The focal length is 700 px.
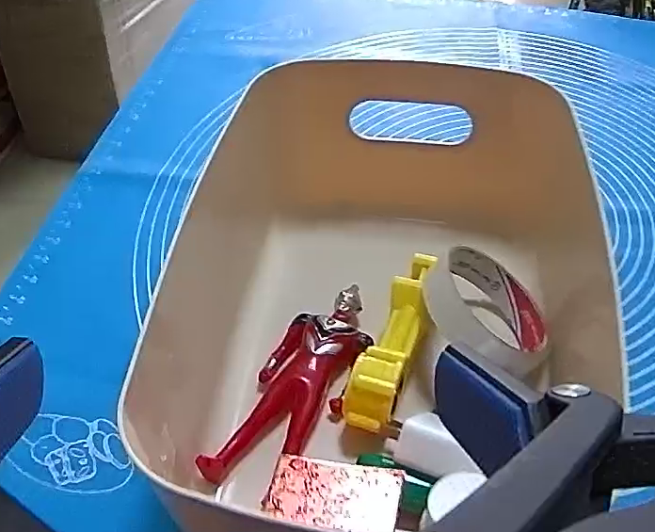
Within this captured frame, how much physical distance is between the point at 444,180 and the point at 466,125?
0.12 metres

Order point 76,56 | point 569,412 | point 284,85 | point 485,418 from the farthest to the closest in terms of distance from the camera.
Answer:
point 76,56, point 284,85, point 485,418, point 569,412

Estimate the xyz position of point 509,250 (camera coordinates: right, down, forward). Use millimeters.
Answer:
(124, -8, 467)

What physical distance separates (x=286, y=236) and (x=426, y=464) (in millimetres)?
209

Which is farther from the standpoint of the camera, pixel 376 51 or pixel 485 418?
pixel 376 51

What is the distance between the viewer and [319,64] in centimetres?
42.9

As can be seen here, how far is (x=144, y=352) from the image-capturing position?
0.923ft

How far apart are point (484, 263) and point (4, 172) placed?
1.10 metres

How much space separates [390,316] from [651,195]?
259 mm

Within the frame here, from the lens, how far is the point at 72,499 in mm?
350

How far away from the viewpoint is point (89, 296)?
451 millimetres

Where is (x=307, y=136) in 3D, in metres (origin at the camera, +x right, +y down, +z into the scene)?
(-0.013, -0.086, 0.460)

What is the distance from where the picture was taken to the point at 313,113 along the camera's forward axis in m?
0.45

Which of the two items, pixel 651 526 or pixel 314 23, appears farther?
pixel 314 23

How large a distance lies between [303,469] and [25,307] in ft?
0.79

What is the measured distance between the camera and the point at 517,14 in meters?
0.70

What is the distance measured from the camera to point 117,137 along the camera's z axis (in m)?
0.57

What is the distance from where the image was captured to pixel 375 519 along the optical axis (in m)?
0.29

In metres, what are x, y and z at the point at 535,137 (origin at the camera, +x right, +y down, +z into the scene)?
(0.132, -0.078, 0.427)

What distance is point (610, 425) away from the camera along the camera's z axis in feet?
0.30

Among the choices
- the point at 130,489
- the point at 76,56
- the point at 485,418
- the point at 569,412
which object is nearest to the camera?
the point at 569,412

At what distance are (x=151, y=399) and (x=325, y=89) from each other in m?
0.24

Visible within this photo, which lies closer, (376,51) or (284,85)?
(284,85)
